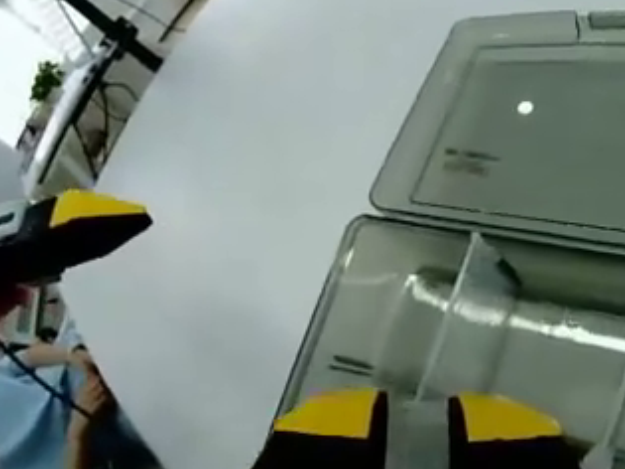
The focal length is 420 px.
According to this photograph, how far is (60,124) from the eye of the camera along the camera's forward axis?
2.102ft

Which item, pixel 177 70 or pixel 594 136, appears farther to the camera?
pixel 177 70

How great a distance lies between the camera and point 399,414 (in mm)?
163

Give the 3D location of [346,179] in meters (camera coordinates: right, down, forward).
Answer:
(0.019, -0.032, 0.242)

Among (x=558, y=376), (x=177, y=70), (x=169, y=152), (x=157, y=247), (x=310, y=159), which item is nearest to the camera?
(x=558, y=376)

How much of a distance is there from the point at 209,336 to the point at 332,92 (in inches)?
7.46

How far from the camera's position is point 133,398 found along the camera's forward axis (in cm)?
31.9

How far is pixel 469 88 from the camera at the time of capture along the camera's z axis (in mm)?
175

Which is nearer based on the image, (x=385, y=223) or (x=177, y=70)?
(x=385, y=223)

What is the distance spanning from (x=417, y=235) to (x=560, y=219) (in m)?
0.05

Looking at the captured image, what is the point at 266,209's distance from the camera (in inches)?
11.11

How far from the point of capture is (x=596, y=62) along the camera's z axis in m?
0.14

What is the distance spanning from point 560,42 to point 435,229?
0.360 feet

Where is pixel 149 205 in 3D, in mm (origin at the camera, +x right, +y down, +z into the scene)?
(-178, -28, 432)

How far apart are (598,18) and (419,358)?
0.563ft

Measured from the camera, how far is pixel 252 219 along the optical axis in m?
0.29

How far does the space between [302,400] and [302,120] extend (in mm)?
206

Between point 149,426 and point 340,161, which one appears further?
point 149,426

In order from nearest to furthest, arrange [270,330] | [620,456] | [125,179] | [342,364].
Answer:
[620,456] → [342,364] → [270,330] → [125,179]

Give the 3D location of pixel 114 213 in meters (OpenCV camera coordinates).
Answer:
(-0.083, -0.007, 0.159)

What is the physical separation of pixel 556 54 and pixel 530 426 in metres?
0.16

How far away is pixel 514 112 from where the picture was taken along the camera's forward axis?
0.15 meters

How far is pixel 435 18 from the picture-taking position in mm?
252
